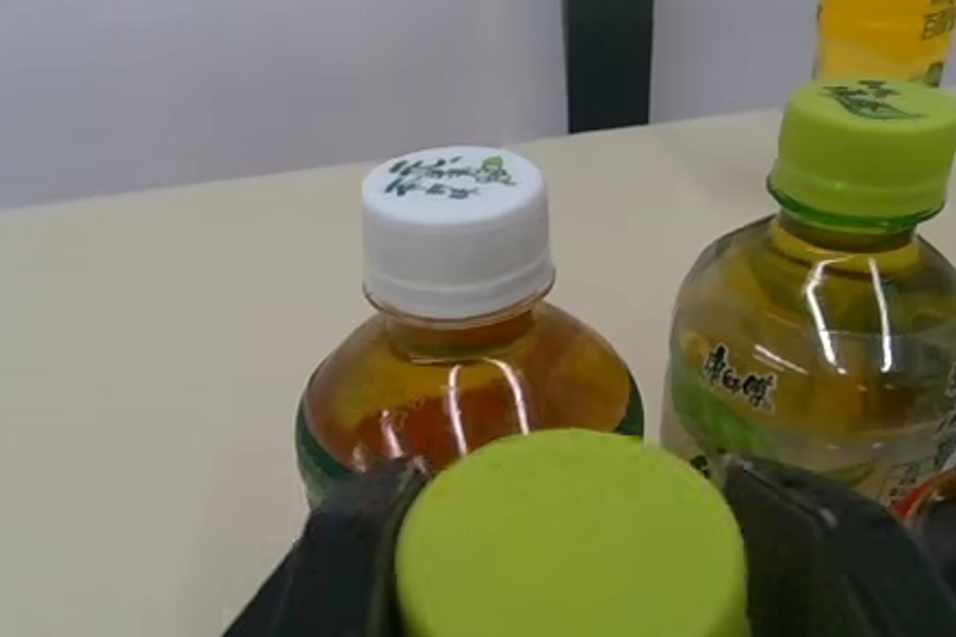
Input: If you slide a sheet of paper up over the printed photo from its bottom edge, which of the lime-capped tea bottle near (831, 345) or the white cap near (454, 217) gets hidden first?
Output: the lime-capped tea bottle
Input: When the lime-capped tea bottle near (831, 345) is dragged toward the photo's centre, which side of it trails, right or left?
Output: right
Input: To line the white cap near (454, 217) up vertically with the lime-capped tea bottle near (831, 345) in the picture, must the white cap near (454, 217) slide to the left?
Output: no
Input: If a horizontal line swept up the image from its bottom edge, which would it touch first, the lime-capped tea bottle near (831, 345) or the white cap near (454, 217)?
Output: the lime-capped tea bottle
